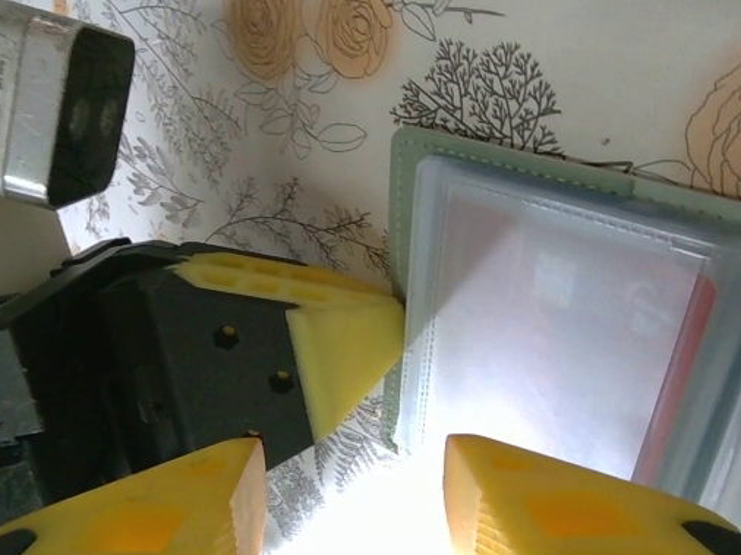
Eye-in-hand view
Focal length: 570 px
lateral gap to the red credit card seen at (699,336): 60 millimetres right
